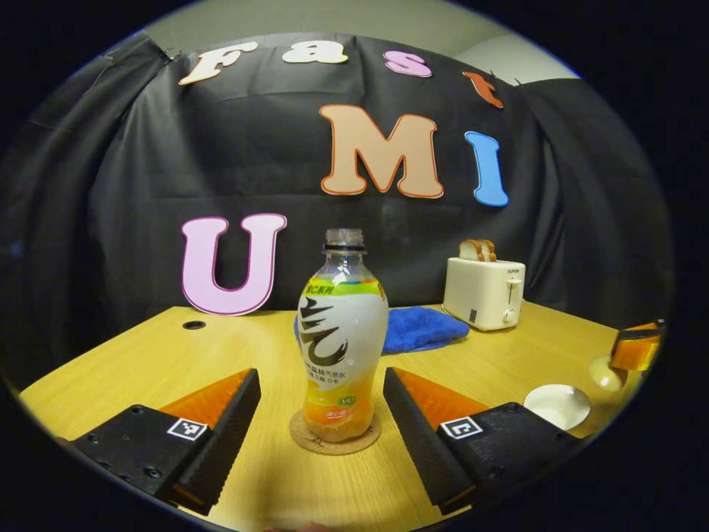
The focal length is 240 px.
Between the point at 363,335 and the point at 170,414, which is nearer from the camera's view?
the point at 170,414

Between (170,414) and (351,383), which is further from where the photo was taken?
(351,383)

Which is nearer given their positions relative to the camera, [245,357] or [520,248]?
[245,357]

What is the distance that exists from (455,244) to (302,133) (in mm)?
551

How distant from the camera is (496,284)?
1.327 feet

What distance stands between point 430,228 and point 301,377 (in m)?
0.536

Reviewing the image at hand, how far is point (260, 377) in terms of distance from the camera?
0.262 metres

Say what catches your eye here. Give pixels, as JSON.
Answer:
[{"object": "water bottle", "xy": [342, 340]}]

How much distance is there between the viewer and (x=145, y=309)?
0.467 meters

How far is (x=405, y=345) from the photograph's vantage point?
355 mm

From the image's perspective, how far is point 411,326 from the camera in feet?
1.328

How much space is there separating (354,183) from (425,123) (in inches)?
13.77

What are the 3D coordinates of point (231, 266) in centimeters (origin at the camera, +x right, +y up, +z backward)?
(-30.4, 0.0, -53.0)

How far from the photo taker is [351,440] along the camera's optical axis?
146mm

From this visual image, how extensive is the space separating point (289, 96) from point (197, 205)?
443 millimetres

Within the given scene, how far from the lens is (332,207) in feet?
1.855

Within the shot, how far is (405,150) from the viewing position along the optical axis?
58.2 cm

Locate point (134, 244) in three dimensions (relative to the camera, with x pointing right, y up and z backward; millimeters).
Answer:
(-602, 72, -438)
